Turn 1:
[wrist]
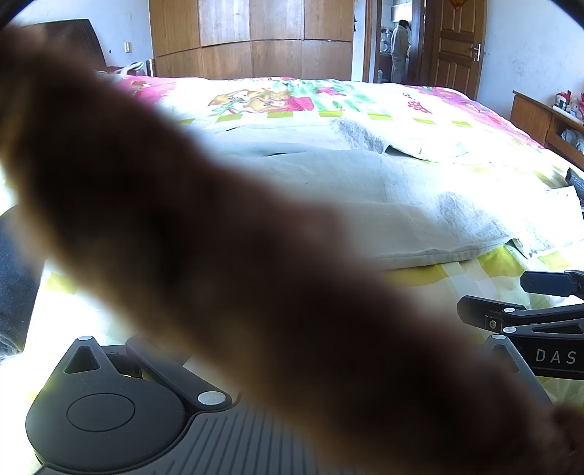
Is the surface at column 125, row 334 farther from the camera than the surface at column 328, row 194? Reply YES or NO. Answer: NO
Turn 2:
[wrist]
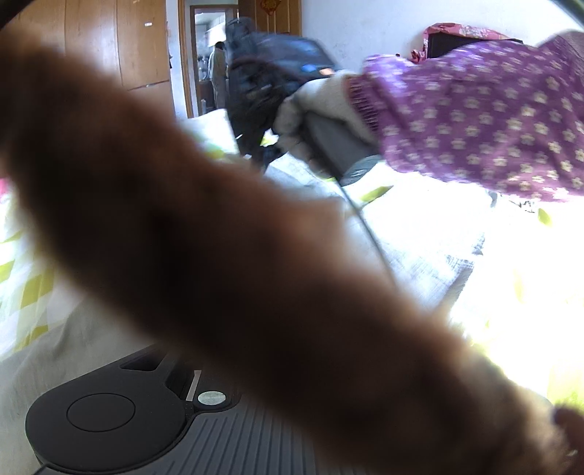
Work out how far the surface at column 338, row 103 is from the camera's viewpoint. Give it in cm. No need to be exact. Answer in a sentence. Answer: Looking through the camera, the surface at column 338, row 103 is about 19 cm away.
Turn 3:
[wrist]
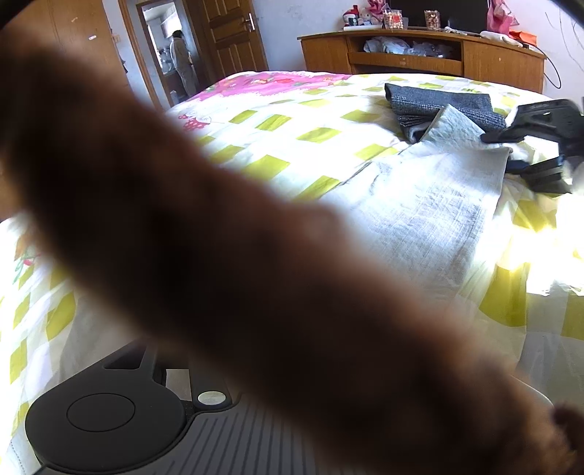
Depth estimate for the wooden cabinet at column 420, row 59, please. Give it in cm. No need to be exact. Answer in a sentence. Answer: From the viewpoint of this photo, the wooden cabinet at column 420, row 59 is 91 cm away.
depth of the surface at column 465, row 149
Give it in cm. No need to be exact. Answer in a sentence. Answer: The range from the camera to the surface at column 465, row 149 is 30 cm.
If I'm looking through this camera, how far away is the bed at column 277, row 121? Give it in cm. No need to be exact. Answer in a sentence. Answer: The camera is separated from the bed at column 277, row 121 by 46 cm.
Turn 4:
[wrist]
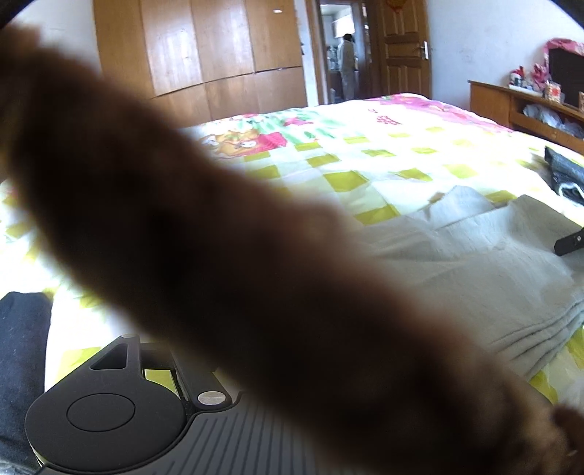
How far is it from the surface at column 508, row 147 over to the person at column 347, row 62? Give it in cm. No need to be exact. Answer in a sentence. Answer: The 3D distance between the surface at column 508, row 147 and the person at column 347, row 62 comes to 486 cm.
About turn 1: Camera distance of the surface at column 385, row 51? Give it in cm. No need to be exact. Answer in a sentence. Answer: Relative to the camera, the surface at column 385, row 51 sits at a depth of 390 cm.
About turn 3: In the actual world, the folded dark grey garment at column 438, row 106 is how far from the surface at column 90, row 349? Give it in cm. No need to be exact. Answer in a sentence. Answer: The folded dark grey garment at column 438, row 106 and the surface at column 90, row 349 sit about 51 cm from each other.
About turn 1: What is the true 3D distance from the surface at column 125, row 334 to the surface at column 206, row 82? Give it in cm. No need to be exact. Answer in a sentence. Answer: In the real scene, the surface at column 125, row 334 and the surface at column 206, row 82 are separated by 116 cm, point to point.
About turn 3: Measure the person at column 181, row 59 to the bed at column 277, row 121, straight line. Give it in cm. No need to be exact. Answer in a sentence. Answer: The person at column 181, row 59 and the bed at column 277, row 121 sit about 490 cm from each other.
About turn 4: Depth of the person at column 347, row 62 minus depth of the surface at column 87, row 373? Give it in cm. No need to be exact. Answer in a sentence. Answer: The distance from the camera to the person at column 347, row 62 minus the distance to the surface at column 87, row 373 comes out to 402 cm.
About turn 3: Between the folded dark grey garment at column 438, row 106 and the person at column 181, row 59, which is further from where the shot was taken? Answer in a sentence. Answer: Between the person at column 181, row 59 and the folded dark grey garment at column 438, row 106, the greater distance from the camera belongs to the person.
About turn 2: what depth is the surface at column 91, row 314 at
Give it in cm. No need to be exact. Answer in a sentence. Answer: The distance between the lens and the surface at column 91, row 314 is 18 cm.
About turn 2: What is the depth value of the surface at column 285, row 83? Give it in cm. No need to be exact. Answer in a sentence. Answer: In camera coordinates, the surface at column 285, row 83 has a depth of 21 cm.
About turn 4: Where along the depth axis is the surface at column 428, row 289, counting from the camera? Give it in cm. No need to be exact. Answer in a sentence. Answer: Measured from the camera, the surface at column 428, row 289 is 19 cm away.
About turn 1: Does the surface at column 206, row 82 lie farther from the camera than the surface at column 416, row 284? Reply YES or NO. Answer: YES
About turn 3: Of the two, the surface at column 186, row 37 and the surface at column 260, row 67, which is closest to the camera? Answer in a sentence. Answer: Comparing the surface at column 186, row 37 and the surface at column 260, row 67, the smaller distance from the camera belongs to the surface at column 260, row 67.
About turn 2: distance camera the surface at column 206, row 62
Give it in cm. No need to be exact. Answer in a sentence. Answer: The camera sees the surface at column 206, row 62 at a depth of 410 cm.
